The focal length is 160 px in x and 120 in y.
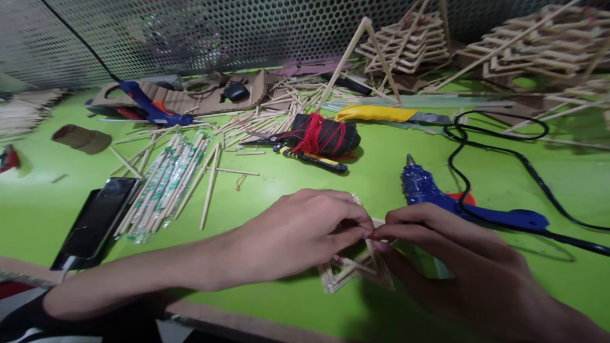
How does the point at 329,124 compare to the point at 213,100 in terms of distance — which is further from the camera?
the point at 213,100

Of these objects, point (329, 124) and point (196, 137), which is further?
point (196, 137)

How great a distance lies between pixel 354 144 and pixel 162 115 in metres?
0.388

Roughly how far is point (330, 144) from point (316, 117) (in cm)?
4.8

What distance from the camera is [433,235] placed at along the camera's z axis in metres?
0.121

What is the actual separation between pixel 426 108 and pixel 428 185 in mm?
175

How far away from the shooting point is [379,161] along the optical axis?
252mm

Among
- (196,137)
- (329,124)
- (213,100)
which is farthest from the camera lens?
(213,100)

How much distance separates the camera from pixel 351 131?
211 millimetres

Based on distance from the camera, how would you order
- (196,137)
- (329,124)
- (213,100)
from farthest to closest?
(213,100) > (196,137) > (329,124)

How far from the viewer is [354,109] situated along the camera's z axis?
10.54 inches

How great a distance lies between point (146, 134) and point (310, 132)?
1.296 feet

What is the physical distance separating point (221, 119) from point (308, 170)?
0.250 metres

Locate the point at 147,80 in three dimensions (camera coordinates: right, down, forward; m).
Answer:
(-0.386, -0.299, 0.338)

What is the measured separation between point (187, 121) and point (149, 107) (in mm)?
78

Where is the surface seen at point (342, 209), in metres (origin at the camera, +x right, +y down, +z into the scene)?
(0.025, 0.035, 0.112)

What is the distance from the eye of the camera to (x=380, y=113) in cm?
26.4

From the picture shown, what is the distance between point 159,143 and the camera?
31.0cm

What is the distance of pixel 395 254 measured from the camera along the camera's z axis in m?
0.141

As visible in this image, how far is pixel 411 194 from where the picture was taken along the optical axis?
207mm

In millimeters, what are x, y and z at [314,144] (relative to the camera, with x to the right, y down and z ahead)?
(12, -48, 210)

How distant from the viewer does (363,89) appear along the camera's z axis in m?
0.302
